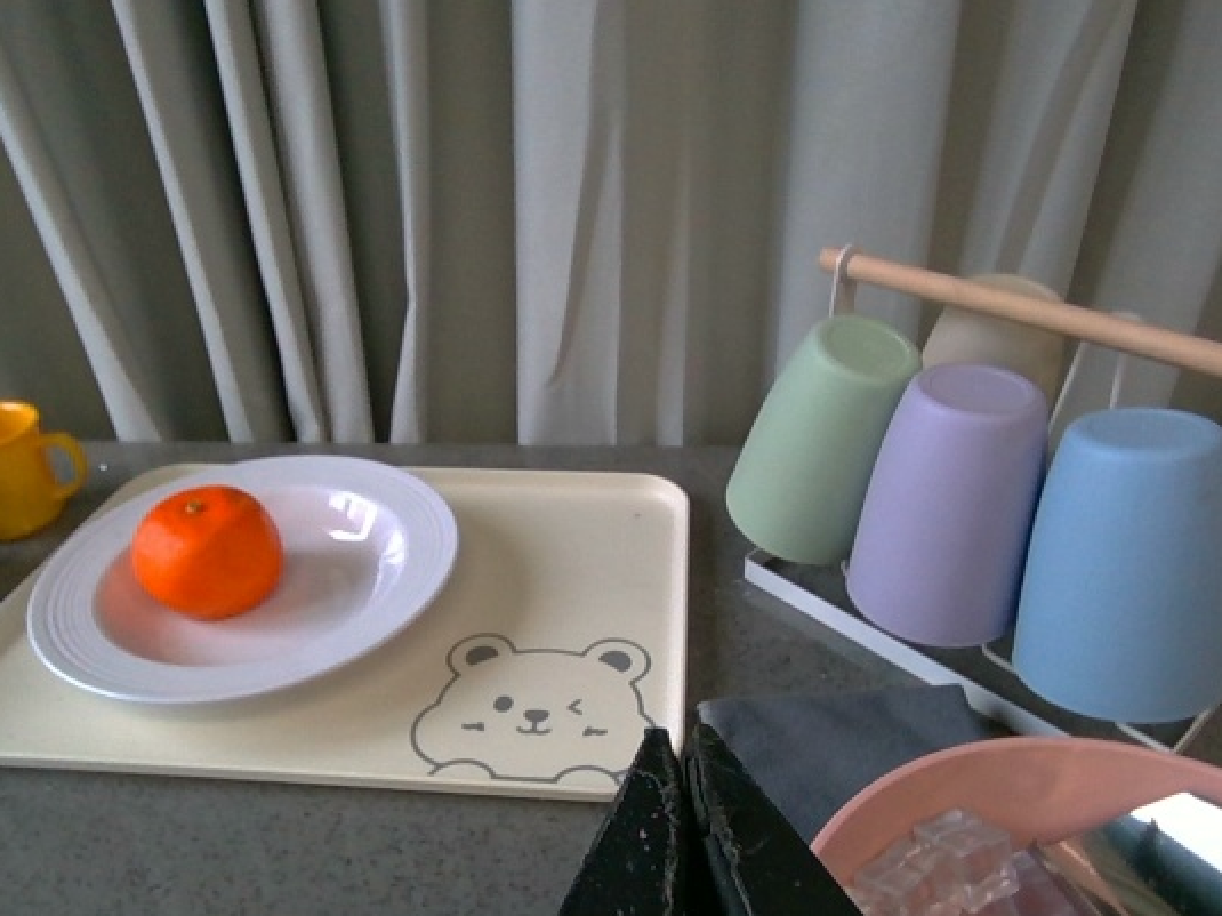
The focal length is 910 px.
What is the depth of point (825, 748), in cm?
39.3
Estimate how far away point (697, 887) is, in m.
0.087
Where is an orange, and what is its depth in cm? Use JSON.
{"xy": [208, 544], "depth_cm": 46.6}
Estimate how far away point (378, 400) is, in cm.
67.6
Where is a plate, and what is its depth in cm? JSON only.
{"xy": [371, 537], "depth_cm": 53.8}
